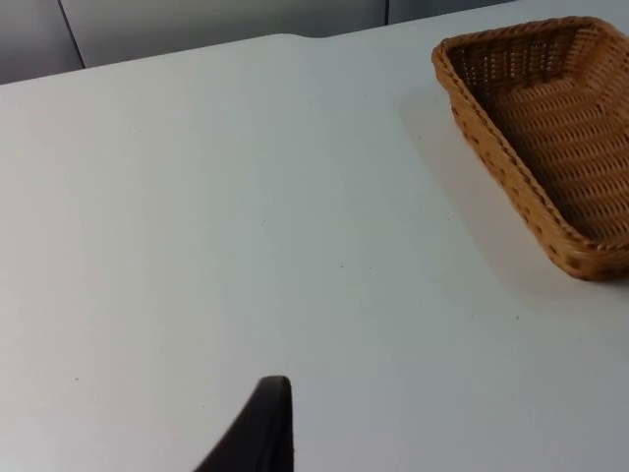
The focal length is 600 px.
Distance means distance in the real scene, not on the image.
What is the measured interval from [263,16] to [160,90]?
18.4 cm

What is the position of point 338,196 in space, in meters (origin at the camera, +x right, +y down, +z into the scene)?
(0.019, -0.047, 0.561)

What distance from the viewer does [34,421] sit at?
422mm

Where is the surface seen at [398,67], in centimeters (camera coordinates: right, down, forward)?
(9.2, -20.7, 69.8)

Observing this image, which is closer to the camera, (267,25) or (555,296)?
(555,296)

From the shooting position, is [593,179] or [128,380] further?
[593,179]

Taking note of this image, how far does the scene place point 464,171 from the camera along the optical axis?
1.878 ft

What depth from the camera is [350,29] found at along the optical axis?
0.82 meters

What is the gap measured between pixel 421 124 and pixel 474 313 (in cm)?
23.9

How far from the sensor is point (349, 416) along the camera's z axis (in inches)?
16.28

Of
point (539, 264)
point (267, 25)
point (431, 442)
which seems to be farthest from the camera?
point (267, 25)

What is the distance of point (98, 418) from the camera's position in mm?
421

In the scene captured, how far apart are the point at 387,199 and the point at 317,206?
0.212ft

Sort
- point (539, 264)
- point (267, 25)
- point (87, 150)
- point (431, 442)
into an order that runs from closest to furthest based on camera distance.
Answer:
point (431, 442) < point (539, 264) < point (87, 150) < point (267, 25)

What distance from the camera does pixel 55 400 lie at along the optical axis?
43.2 cm

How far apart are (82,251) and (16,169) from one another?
5.97 inches

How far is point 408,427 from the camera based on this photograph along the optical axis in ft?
1.33

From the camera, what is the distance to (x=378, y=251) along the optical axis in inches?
20.17

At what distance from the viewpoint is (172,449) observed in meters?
0.40

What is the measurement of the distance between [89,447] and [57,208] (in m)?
0.25

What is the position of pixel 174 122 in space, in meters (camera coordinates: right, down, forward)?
(-0.155, -0.134, 0.652)

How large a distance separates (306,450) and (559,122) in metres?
0.41

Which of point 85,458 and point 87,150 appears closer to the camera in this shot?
point 85,458
